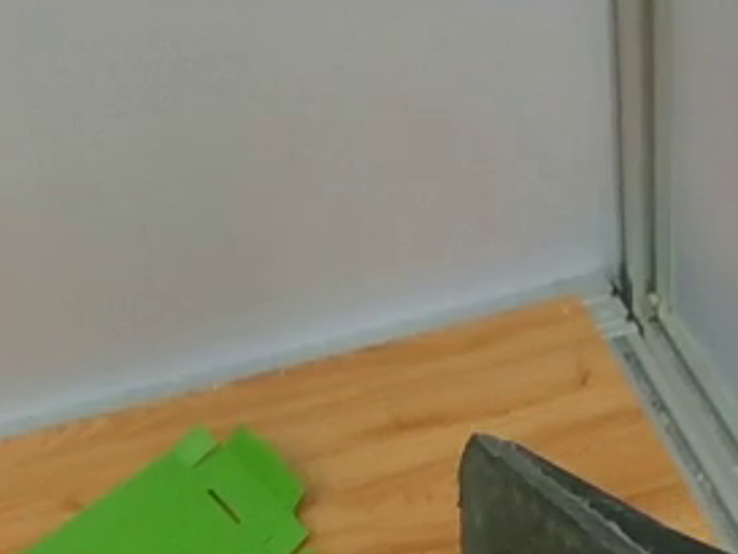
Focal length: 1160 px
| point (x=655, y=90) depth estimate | 83.2 centimeters |
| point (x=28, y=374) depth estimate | 89.1 centimeters |
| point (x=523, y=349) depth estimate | 88.2 centimeters |
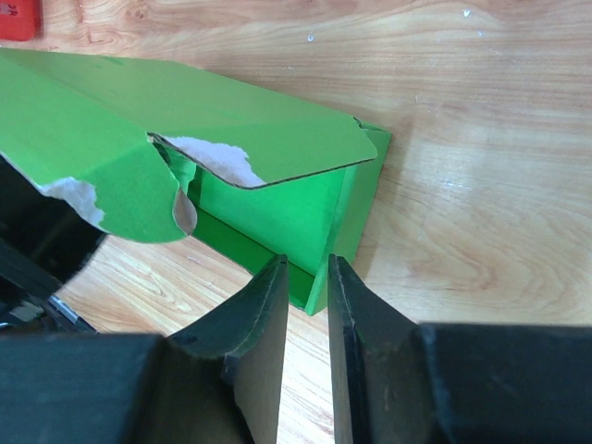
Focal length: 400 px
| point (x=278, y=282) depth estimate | 11.8 centimeters |
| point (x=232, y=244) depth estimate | 20.8 centimeters |
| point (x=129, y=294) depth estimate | 32.6 centimeters |
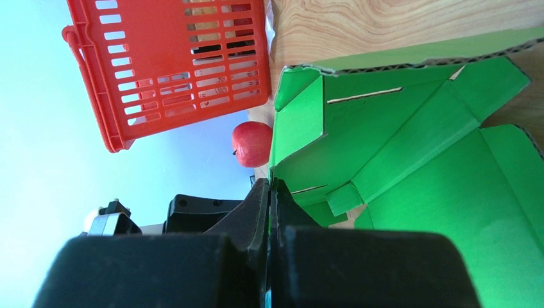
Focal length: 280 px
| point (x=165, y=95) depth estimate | 37.5 centimeters |
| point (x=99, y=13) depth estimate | 31.8 centimeters |
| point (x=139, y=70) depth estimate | 35.3 centimeters |
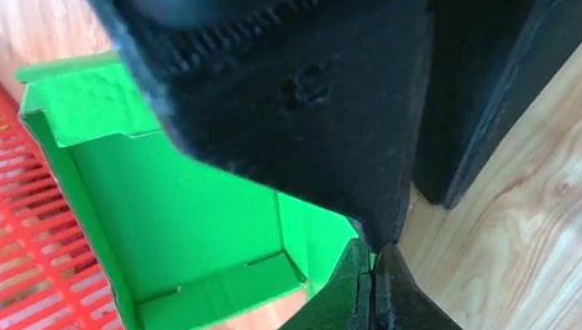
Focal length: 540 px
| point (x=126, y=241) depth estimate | 24.5 centimeters |
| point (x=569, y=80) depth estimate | 13.5 centimeters |
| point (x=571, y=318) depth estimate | 16.0 centimeters |
